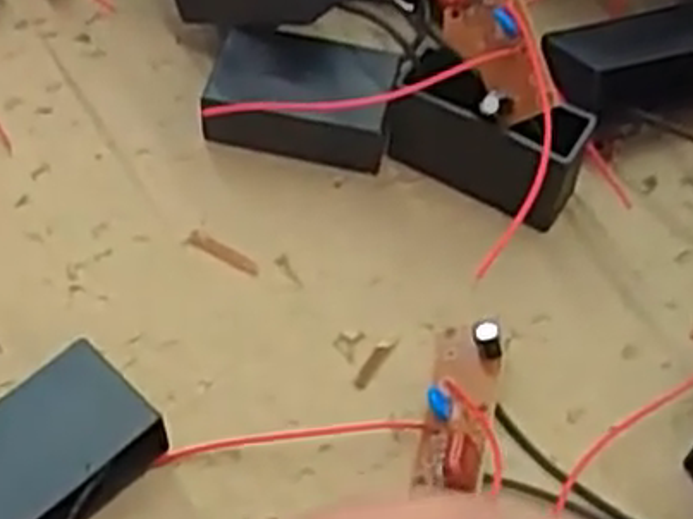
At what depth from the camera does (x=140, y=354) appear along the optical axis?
277mm

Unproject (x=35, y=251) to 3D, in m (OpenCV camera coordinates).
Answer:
(-0.079, -0.002, 0.292)

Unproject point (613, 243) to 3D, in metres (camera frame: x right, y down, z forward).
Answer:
(0.068, -0.004, 0.302)

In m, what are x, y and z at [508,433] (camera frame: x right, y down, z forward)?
(0.037, 0.040, 0.266)

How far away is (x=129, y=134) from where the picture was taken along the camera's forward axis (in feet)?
1.026

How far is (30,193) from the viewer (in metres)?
0.302

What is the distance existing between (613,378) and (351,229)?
0.075 m

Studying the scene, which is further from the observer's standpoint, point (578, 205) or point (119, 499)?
point (578, 205)

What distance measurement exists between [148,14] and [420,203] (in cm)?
10.2

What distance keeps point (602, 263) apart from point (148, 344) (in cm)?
11.6

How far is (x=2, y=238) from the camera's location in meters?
0.293

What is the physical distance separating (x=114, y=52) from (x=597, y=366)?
0.160m

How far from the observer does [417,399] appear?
0.270 metres

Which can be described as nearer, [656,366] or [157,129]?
[656,366]

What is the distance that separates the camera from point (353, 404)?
0.893ft

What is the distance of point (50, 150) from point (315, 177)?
72 millimetres

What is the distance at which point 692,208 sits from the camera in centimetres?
31.0

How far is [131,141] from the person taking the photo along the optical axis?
12.27 inches

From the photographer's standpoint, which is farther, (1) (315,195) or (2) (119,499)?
(1) (315,195)

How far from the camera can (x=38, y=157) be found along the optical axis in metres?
0.309

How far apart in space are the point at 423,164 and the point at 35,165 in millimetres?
103
